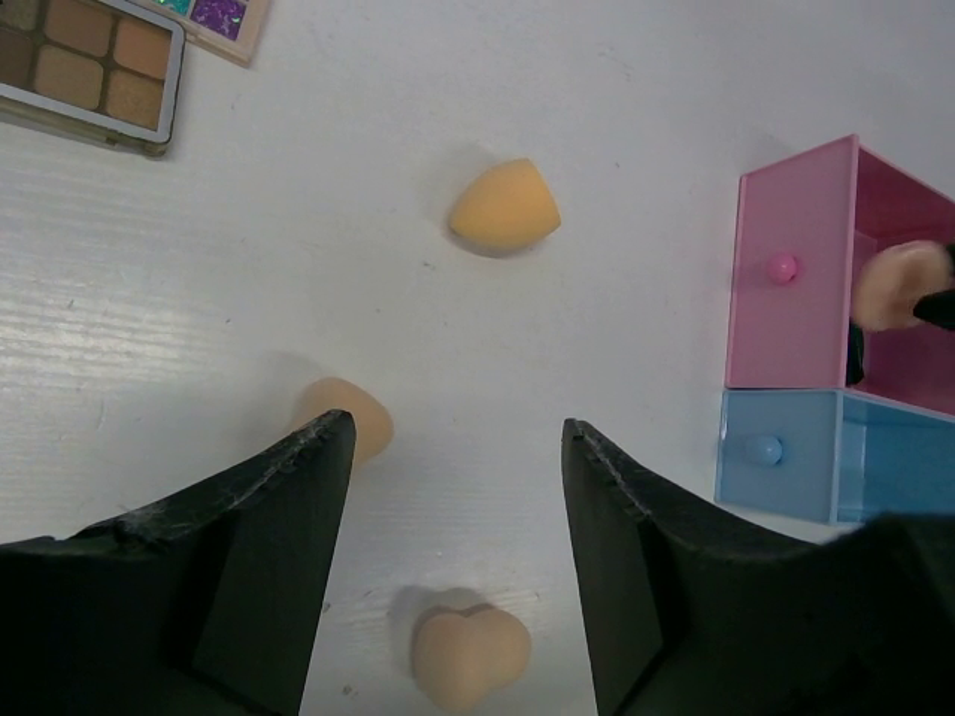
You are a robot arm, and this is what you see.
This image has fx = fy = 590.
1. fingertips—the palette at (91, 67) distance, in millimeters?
190 millimeters
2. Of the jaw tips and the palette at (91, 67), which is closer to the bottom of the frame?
the jaw tips
